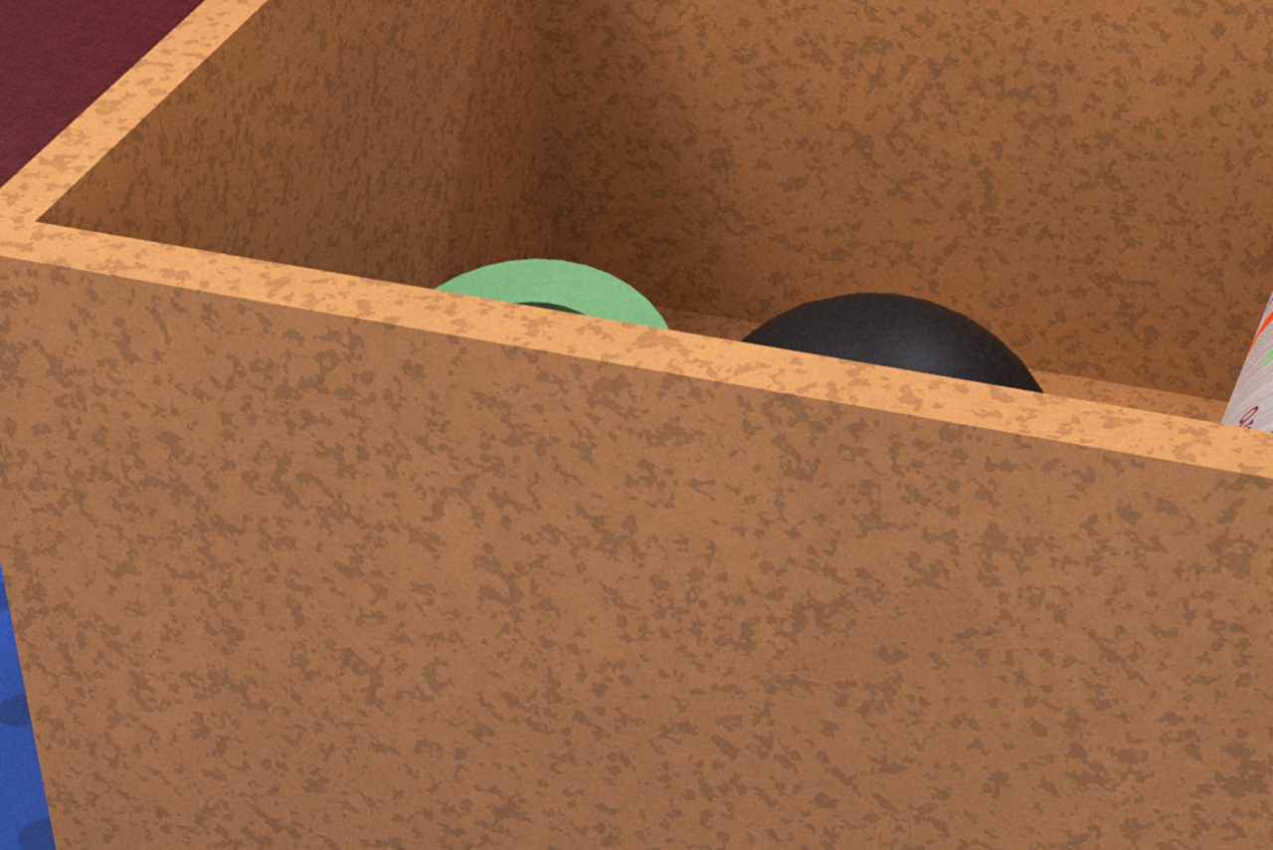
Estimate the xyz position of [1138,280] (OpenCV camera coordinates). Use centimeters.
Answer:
(9.6, -2.8, 57.1)

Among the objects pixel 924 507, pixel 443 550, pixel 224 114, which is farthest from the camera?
pixel 224 114

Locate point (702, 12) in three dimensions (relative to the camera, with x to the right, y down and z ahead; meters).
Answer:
(0.013, -0.080, 0.573)

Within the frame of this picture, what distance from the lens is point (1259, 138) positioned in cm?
54.6

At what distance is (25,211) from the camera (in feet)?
1.380

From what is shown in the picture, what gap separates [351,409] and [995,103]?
0.654ft

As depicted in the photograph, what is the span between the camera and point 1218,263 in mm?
563

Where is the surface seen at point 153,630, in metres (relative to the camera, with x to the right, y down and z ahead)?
(-0.072, 0.030, 0.441)

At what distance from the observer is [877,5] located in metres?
0.559

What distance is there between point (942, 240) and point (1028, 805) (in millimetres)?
203

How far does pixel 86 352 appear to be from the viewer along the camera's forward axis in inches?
16.34

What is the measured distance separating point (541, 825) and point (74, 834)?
86mm

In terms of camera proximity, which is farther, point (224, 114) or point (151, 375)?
point (224, 114)

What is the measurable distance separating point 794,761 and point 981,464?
6.1cm

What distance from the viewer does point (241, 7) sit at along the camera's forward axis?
1.551ft

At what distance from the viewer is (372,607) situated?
16.61 inches

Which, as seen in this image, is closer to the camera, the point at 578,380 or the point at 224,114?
the point at 578,380

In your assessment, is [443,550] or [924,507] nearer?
[924,507]

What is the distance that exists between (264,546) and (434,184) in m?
0.143

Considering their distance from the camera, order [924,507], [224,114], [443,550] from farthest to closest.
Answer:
[224,114]
[443,550]
[924,507]

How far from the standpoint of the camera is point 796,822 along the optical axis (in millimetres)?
415

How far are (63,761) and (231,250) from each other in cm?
8.5

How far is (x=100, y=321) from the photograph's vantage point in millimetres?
411
